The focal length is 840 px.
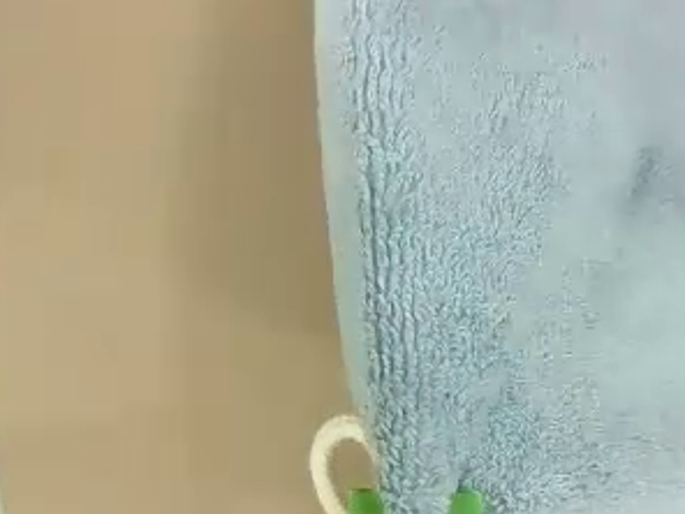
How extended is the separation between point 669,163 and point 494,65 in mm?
43

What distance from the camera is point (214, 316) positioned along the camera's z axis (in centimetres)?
20.5

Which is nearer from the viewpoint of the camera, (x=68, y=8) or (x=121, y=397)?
(x=68, y=8)

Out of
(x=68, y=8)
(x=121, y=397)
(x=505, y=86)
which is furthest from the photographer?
(x=121, y=397)

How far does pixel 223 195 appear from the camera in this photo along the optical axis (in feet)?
0.644

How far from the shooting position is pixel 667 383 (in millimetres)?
171

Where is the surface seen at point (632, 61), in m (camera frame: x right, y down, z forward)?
(0.057, -0.040, 0.158)

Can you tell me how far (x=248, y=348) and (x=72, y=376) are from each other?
5.0 centimetres

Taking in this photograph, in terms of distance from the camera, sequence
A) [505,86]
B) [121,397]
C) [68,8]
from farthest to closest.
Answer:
[121,397] → [68,8] → [505,86]

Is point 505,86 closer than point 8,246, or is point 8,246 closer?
point 505,86

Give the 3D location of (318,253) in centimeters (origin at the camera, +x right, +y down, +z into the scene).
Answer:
(-0.6, -0.1, 19.9)

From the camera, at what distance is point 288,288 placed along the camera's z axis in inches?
7.94

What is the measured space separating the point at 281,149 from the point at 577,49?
0.233 feet

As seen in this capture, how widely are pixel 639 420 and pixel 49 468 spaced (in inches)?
6.24

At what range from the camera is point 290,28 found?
0.184 metres

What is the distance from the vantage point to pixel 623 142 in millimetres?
161

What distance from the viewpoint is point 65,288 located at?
207mm

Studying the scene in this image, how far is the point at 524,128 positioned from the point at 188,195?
82 millimetres

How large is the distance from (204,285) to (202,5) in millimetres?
67

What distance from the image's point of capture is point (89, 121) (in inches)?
7.63

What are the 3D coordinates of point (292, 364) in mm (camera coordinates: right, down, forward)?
(-13, 27, 207)

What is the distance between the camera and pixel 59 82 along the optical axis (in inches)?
7.55
